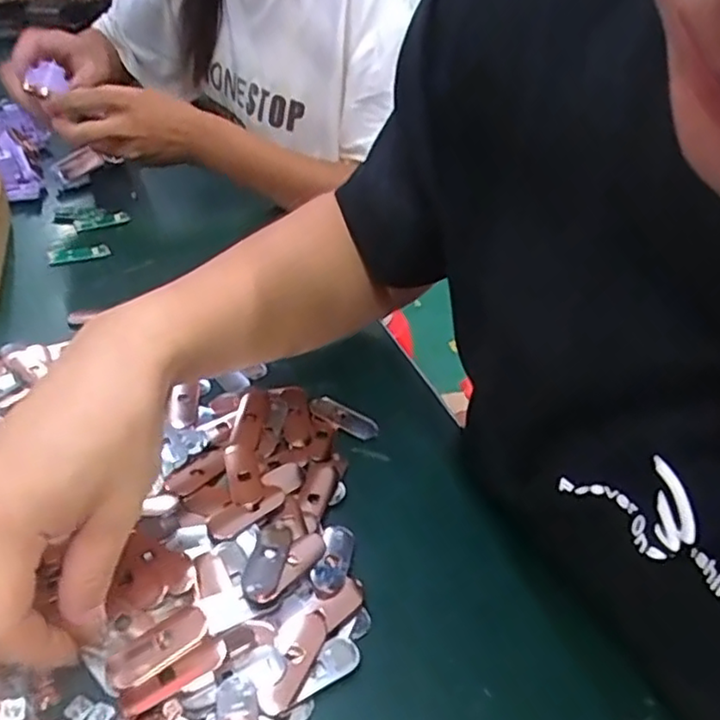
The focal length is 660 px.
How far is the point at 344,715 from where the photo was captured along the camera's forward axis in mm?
308

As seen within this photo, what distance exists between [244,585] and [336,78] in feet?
1.74

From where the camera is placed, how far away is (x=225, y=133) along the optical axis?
0.69 m

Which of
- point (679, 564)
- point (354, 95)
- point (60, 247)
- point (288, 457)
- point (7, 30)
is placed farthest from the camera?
point (7, 30)

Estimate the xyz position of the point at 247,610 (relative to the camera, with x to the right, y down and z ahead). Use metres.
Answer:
(-0.057, 0.126, 0.334)

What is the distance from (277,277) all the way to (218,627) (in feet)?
0.64

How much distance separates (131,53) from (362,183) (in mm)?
597

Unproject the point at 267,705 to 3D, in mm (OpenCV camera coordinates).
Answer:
(-42, 159, 303)

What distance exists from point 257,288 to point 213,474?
0.379 ft

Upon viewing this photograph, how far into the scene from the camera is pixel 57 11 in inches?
43.07

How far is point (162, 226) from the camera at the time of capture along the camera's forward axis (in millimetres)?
656

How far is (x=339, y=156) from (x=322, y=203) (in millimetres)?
298

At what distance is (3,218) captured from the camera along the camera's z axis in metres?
0.56

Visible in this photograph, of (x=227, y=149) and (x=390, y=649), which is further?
(x=227, y=149)

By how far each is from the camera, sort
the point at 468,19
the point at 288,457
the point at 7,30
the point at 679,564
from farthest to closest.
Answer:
the point at 7,30 > the point at 288,457 > the point at 468,19 > the point at 679,564

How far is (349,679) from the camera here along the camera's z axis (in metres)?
0.32

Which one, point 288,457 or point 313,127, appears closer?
point 288,457

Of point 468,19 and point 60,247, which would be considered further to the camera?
point 60,247

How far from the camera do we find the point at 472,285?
0.30 metres

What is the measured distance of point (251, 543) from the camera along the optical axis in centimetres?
36.3

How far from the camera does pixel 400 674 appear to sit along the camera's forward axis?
323mm

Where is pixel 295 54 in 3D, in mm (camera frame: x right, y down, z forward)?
(-69, -329, 713)

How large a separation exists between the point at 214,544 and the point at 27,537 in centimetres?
11.1
